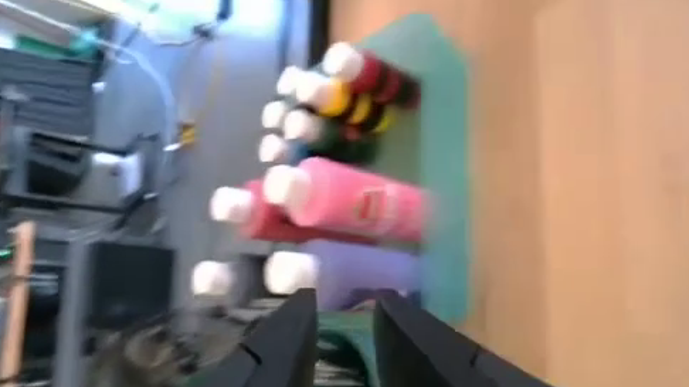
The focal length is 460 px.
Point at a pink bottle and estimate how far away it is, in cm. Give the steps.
Position in the image: (335, 197)
Opposite edges: (339, 232), (349, 167)
Apparent span = sqrt((349 - 339)^2 + (232 - 167)^2) = 66 px
True span ≈ 4.6 cm
Distance from the camera = focal length * true span / apparent span = 460 * 4.6 / 66 = 32.1 cm
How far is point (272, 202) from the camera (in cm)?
31.4
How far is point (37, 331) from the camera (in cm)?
284.5
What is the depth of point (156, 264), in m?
2.817
